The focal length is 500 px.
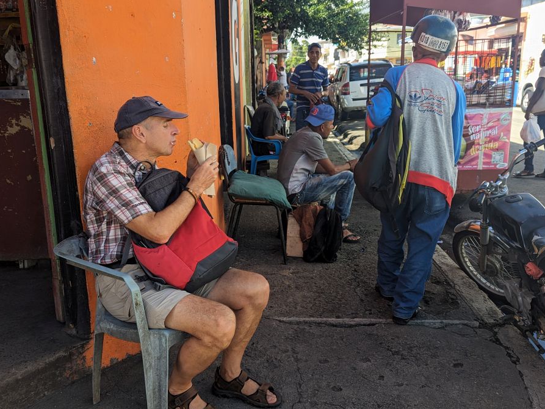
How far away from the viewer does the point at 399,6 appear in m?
6.55

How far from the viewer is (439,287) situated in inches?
142

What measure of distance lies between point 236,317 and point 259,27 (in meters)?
17.2

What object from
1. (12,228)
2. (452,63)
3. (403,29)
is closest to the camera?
(12,228)

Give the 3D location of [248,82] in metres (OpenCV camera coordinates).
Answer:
(-0.46, -2.32, 9.45)

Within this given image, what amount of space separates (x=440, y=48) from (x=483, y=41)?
3.24 m

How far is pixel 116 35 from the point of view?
238cm

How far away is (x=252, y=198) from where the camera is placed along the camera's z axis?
12.7 ft

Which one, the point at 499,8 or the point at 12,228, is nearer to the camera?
the point at 12,228

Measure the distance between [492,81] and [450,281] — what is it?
295 centimetres

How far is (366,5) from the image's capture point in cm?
2433

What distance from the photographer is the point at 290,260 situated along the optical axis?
4.10 metres

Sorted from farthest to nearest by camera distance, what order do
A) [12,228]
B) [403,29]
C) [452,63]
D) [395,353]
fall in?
[452,63]
[403,29]
[12,228]
[395,353]

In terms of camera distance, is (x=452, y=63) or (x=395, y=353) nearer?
(x=395, y=353)

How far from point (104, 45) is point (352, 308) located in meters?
2.15

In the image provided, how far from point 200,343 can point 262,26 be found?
1784cm

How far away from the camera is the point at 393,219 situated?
10.4ft

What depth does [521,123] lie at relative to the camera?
13435mm

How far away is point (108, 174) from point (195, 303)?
629mm

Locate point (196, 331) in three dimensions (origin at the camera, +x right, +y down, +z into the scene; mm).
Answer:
(-303, 506, 1988)

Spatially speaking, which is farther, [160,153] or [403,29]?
[403,29]

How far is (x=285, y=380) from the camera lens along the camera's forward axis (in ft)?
8.31

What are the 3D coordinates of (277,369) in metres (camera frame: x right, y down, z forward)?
(0.03, 0.87, 2.62)
